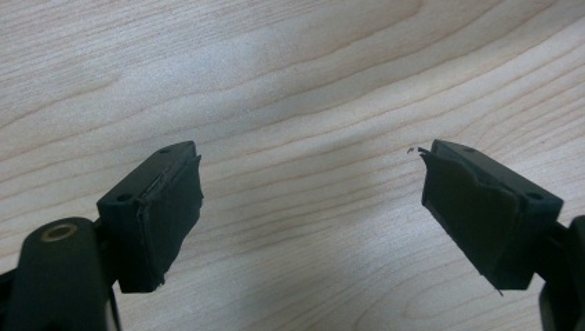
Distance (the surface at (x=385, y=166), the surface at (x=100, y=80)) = 12.1 cm.
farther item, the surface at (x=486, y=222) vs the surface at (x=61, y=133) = The surface at (x=61, y=133).
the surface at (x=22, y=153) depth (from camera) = 11.9 cm.
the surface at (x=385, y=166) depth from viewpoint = 12.3 cm.
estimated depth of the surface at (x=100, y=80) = 12.0 cm.
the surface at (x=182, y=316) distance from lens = 12.0 cm.
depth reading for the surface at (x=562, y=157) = 12.6 cm.
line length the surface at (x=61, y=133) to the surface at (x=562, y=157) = 20.7 cm.
